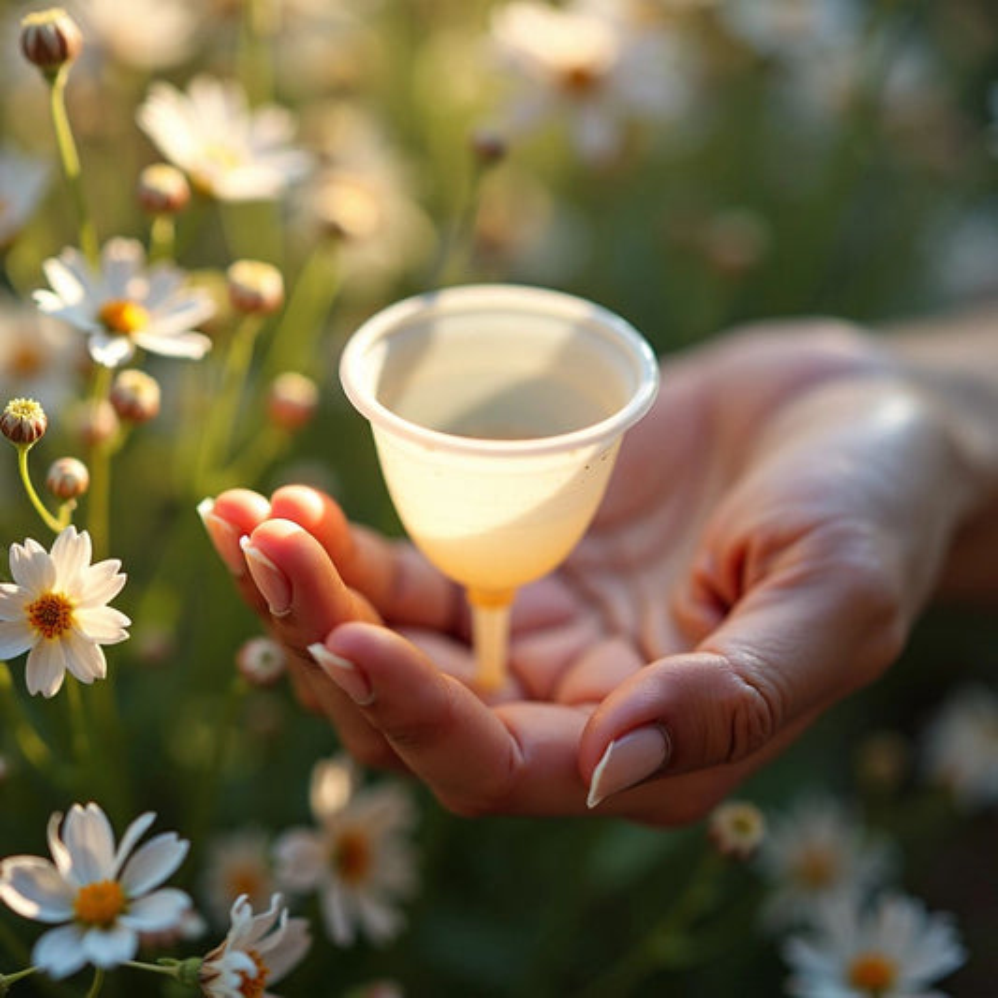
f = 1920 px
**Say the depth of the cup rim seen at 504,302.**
11.6 inches

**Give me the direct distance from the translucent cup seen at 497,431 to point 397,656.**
2.3 inches

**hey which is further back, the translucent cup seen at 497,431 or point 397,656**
The translucent cup seen at 497,431

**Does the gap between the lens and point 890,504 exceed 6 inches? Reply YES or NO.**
YES

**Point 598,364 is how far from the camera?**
11.2 inches

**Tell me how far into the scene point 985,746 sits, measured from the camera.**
15.4 inches

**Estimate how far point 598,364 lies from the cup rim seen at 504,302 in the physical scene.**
0.8 inches

